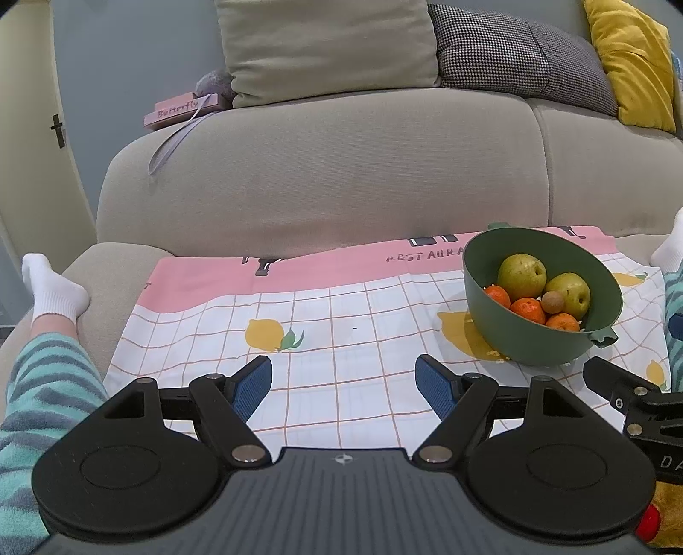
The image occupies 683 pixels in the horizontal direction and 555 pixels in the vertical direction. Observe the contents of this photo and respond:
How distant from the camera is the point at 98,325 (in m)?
0.375

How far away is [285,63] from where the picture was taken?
48.1 centimetres

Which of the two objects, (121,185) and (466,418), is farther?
(121,185)

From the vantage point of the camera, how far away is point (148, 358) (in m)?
0.383

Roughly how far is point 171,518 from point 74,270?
25.59 inches

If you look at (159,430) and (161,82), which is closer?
(159,430)

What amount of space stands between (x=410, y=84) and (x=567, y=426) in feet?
2.072

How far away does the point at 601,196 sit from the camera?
51.2 centimetres

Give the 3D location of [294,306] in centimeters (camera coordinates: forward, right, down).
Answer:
(41.5, -6.4, 2.9)

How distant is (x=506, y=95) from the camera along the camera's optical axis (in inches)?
20.10

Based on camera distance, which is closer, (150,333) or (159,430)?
(159,430)

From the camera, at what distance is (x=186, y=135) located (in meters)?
0.519

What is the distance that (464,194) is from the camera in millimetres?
526

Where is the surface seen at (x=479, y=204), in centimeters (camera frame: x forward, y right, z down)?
(53.1, 25.0, -14.6)

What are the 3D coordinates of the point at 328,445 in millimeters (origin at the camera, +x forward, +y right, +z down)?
(250, -13, 139)

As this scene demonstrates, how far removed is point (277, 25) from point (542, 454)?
683mm

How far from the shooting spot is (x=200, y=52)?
0.545m

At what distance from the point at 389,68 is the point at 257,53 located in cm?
25.5

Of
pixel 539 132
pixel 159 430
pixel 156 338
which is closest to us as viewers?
pixel 159 430

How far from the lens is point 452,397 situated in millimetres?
98

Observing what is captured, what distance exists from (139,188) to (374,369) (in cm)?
56.7

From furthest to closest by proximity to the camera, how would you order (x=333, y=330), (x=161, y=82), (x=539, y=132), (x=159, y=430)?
1. (x=161, y=82)
2. (x=539, y=132)
3. (x=333, y=330)
4. (x=159, y=430)

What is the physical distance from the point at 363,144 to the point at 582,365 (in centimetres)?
46.8
